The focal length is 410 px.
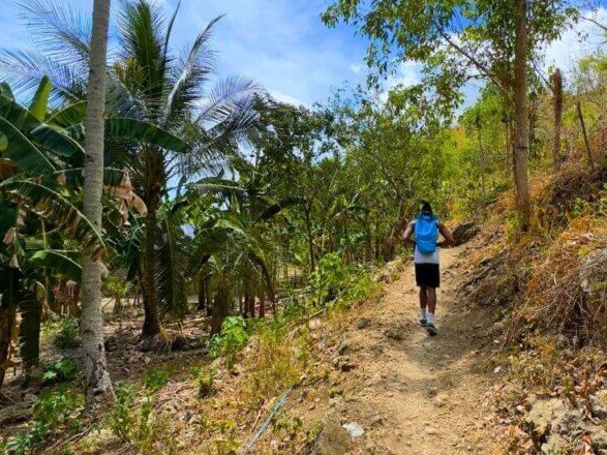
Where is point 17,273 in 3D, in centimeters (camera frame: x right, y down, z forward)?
(-535, 87, 950)

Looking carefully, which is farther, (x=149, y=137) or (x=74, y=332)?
(x=74, y=332)

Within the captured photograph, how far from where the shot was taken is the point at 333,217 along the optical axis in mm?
19229

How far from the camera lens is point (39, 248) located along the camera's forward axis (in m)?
9.72

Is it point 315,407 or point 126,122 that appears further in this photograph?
point 126,122

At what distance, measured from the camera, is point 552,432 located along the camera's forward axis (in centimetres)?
286

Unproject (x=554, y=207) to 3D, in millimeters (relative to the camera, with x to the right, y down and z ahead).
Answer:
(4397, -350, 6456)

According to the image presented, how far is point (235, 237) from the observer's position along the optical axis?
13226 mm

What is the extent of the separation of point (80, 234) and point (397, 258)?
27.3 ft

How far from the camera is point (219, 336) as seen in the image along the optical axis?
7555 mm

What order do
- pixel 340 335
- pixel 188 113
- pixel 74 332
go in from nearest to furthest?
pixel 340 335, pixel 188 113, pixel 74 332

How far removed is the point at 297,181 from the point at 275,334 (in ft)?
28.1

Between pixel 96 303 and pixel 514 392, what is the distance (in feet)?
19.7

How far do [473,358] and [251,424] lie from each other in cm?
257

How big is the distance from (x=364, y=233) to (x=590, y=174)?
15401 millimetres

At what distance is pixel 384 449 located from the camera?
3.54 m

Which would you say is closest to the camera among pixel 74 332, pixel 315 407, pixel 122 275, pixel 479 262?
pixel 315 407

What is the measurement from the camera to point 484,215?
474 inches

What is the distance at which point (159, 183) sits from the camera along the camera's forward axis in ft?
39.8

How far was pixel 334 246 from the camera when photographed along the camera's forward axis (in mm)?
20362

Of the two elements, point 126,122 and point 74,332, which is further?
point 74,332

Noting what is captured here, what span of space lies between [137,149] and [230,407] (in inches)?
332

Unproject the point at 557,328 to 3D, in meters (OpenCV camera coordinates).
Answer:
(2.58, 1.03, 3.76)
